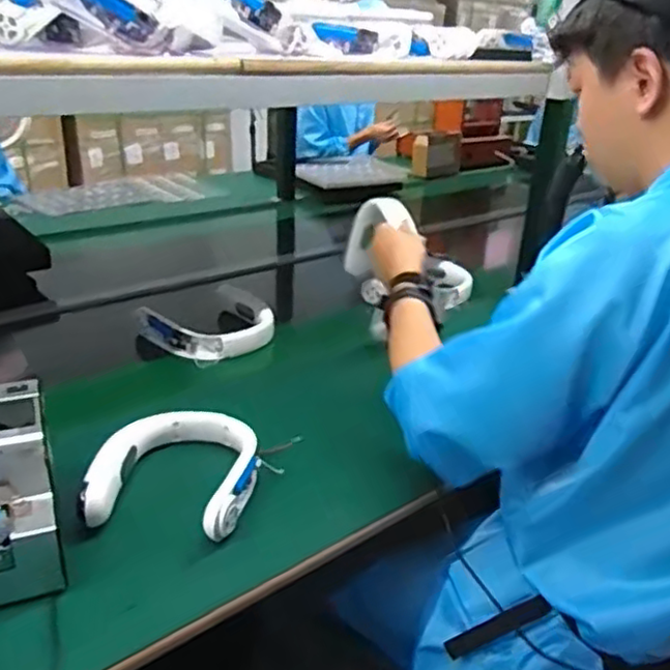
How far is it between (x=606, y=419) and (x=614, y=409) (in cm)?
1.4

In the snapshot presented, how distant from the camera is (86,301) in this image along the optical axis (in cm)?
140.3

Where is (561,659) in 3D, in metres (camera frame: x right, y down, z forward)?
(0.267, 0.382, 0.776)

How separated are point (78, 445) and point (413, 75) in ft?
2.50

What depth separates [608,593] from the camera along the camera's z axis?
2.409ft

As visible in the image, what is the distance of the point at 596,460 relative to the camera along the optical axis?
0.69m

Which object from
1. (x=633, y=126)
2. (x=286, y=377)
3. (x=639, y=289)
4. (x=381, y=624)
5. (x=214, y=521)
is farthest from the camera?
(x=286, y=377)

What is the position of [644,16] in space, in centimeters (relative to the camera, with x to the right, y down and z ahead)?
(31.7, -32.5, 70.0)

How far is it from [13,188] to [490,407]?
191.3 cm

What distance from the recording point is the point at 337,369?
45.51 inches

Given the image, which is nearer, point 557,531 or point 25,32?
point 557,531

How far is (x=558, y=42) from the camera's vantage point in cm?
78.7

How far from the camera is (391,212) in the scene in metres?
1.18

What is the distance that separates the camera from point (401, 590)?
1.00 meters

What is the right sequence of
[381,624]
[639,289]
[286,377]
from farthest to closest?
[286,377]
[381,624]
[639,289]

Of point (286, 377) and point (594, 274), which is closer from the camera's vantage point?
point (594, 274)

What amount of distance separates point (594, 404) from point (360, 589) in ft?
1.72

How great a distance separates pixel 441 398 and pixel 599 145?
37.9 centimetres

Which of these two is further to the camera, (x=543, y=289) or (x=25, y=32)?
(x=25, y=32)

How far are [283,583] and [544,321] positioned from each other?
379 millimetres

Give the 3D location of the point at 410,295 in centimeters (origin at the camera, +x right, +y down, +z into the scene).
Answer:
(10.8, -5.4, 96.3)

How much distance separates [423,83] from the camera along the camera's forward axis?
1.15 metres

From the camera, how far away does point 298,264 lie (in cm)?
172.8
